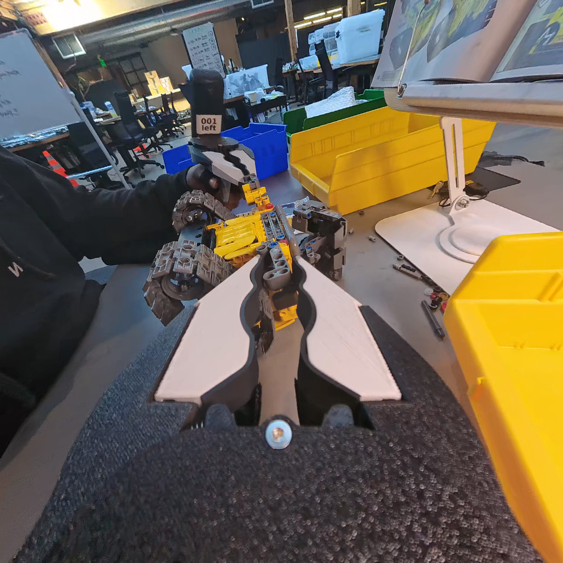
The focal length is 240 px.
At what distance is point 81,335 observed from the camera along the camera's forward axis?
12.30 inches

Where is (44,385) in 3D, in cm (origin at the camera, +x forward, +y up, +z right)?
(25.9, -11.4, -26.0)

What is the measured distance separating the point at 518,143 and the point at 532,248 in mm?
529

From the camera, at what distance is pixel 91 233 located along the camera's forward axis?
1.318ft

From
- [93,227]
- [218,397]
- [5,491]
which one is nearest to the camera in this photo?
[218,397]

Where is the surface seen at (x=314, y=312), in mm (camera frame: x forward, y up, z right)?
(92, -12, 13)

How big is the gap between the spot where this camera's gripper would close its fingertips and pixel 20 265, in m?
0.323

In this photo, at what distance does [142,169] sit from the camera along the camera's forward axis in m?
4.232

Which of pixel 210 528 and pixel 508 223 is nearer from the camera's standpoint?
pixel 210 528

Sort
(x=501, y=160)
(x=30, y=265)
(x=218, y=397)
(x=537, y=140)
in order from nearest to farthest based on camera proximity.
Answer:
(x=218, y=397) → (x=30, y=265) → (x=501, y=160) → (x=537, y=140)

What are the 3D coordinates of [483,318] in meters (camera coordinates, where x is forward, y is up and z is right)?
(0.164, -0.026, 0.141)

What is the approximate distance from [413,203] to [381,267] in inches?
6.93

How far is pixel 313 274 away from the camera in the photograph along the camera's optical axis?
11.6cm

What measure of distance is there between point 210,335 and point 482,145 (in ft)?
1.735

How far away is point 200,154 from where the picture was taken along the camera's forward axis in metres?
0.326

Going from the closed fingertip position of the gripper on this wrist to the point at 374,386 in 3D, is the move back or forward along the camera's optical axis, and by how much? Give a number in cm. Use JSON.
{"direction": "back", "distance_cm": 8.7}

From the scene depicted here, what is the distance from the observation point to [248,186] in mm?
258

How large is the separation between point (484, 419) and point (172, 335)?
178 millimetres

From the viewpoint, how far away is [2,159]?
316mm

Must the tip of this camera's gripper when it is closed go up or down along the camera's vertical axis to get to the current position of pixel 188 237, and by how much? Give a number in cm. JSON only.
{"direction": "up", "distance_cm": 2.6}

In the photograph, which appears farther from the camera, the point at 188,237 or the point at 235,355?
the point at 188,237

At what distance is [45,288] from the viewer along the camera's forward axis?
0.292m

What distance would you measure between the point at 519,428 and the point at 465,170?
1.479 feet

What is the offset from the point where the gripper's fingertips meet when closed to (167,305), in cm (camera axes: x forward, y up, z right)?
(0.9, -3.1, -7.8)

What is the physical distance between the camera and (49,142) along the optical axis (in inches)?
95.43

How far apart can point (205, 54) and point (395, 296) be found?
245.4 cm

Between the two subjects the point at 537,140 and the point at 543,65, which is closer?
the point at 543,65
